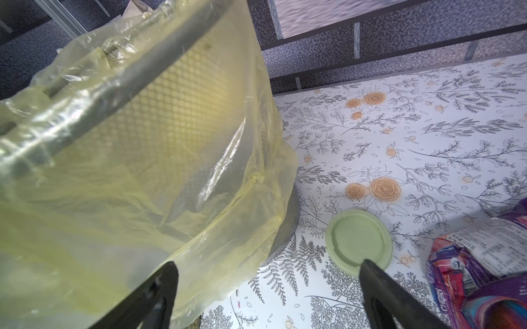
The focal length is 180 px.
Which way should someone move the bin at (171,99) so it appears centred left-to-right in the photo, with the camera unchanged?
right
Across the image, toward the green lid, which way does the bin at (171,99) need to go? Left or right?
right
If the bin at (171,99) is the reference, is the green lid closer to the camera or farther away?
farther
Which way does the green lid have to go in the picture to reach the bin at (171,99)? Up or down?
up
